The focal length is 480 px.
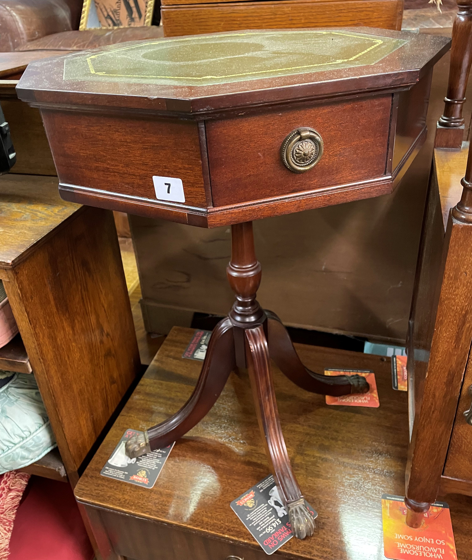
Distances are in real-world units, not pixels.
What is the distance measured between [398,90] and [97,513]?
35.6 inches

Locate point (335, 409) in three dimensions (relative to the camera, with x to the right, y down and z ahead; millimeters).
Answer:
(223, 289, 1064)

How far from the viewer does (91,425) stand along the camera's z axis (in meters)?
1.02

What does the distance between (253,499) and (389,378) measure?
461 millimetres

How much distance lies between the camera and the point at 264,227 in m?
1.21

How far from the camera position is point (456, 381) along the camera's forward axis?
2.01 feet

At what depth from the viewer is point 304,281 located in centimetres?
128

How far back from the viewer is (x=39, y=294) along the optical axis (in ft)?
2.67

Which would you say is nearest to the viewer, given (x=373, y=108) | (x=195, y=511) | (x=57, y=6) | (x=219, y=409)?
(x=373, y=108)

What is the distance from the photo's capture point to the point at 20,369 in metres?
0.84

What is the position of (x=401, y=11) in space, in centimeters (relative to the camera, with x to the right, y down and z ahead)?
(31, -51, 90)

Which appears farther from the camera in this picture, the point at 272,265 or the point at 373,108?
the point at 272,265

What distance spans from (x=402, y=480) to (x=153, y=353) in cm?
82

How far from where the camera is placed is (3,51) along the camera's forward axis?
1.71 metres

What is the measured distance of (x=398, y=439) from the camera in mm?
992

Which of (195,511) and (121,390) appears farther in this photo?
(121,390)

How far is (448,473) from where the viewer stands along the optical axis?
0.68m

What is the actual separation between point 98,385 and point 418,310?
690 millimetres

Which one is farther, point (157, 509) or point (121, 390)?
point (121, 390)

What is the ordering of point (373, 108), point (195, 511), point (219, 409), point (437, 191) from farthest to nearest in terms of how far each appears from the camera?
point (219, 409) → point (195, 511) → point (437, 191) → point (373, 108)

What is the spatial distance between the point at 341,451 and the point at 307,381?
0.16 meters

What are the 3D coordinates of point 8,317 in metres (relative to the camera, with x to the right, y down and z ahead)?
(-0.39, 0.07, 0.82)

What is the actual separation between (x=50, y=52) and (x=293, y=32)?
0.74m
